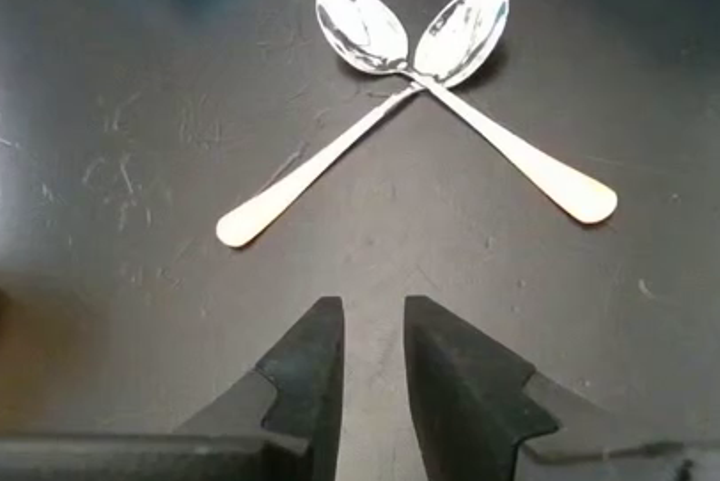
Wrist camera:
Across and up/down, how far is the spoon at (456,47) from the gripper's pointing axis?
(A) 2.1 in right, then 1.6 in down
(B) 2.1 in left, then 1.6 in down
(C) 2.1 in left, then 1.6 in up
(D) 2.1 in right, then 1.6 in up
D
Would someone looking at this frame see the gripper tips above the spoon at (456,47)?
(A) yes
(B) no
B
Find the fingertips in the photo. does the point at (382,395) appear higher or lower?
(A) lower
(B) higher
A
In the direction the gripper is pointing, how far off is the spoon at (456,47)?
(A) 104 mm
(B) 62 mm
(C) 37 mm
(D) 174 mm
D
